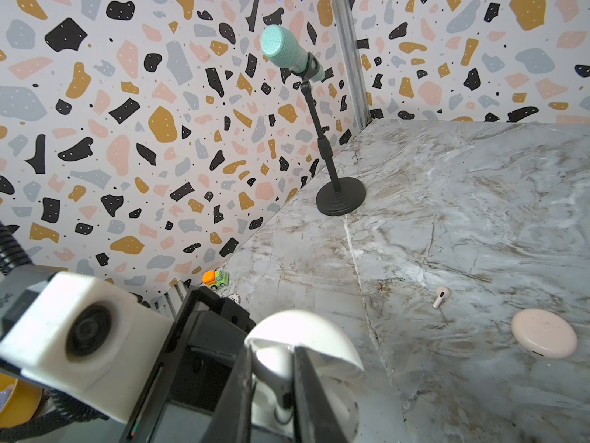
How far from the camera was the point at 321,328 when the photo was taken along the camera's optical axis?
10.0cm

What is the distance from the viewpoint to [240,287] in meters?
0.526

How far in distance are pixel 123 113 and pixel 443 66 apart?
710mm

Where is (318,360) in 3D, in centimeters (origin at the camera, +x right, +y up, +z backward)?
(0.8, -5.0, -9.7)

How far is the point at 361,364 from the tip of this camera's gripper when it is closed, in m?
0.034

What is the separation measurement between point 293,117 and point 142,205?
1.451 feet

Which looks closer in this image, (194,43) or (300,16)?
(194,43)

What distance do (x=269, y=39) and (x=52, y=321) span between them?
37.2 centimetres

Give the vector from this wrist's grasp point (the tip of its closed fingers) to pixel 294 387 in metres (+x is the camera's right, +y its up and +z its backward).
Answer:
(0.009, -0.002, 0.011)

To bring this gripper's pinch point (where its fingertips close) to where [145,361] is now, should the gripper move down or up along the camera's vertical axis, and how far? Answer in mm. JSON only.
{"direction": "down", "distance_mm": 22}

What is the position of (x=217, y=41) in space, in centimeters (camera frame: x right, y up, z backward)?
(-17.0, 36.5, -52.1)

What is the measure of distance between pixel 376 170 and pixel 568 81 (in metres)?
0.346

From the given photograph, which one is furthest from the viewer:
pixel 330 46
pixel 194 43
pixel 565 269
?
pixel 330 46

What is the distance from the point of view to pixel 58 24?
0.367 meters

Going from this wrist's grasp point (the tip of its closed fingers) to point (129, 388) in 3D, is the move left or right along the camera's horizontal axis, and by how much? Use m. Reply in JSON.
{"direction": "left", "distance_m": 0.076}

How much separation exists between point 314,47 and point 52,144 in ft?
2.064

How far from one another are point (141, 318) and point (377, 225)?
0.453 meters

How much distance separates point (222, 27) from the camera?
1.704ft

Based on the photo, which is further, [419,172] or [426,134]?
[426,134]

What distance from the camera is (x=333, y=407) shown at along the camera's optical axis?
0.090 m

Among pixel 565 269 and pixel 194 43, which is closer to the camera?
pixel 565 269

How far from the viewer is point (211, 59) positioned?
522 mm

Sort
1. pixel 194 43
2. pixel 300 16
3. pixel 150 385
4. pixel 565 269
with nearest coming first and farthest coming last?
pixel 150 385 < pixel 565 269 < pixel 194 43 < pixel 300 16

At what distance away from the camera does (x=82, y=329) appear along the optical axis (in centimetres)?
8.9

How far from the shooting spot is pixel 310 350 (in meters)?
0.095

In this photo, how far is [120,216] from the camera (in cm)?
49.4

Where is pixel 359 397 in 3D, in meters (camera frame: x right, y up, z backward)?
(0.080, -0.208, -0.326)
